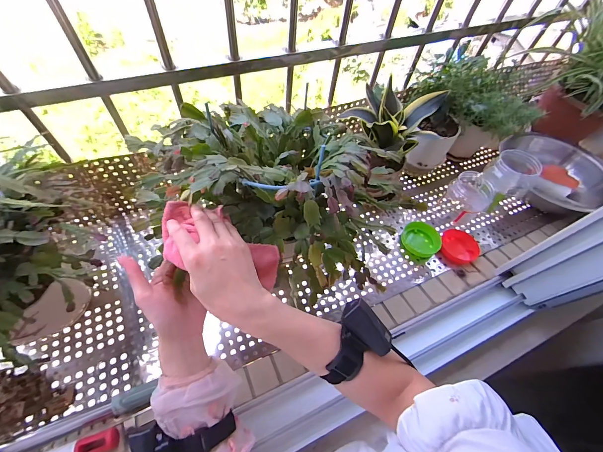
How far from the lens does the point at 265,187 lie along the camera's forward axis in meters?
0.359

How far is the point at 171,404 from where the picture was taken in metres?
0.327

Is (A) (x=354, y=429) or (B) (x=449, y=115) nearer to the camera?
(A) (x=354, y=429)

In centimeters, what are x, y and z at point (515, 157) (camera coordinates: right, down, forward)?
(54.9, -17.7, 72.5)

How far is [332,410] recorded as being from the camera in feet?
1.492

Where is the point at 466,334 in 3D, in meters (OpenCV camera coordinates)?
(0.331, 0.218, 0.566)

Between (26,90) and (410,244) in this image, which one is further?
(410,244)

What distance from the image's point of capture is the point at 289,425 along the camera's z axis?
0.447 metres

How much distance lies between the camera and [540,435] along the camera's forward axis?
296mm

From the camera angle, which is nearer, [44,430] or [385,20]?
[44,430]

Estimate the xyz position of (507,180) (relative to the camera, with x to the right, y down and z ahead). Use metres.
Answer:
(0.488, -0.109, 0.667)

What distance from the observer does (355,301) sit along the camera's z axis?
1.157ft

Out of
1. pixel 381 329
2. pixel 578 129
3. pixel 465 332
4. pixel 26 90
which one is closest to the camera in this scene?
pixel 381 329

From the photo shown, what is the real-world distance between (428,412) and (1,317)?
504 mm

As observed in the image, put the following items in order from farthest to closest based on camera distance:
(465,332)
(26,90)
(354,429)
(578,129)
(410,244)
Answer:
(578,129), (410,244), (465,332), (354,429), (26,90)

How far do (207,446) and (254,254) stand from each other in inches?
9.30

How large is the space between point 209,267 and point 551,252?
2.065ft

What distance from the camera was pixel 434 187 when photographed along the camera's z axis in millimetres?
822

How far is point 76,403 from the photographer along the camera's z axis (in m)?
0.467

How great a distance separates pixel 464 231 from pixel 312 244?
54.7 centimetres

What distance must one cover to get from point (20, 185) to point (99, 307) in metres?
0.285

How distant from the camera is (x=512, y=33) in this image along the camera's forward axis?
762 millimetres

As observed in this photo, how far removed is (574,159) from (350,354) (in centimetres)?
96.8
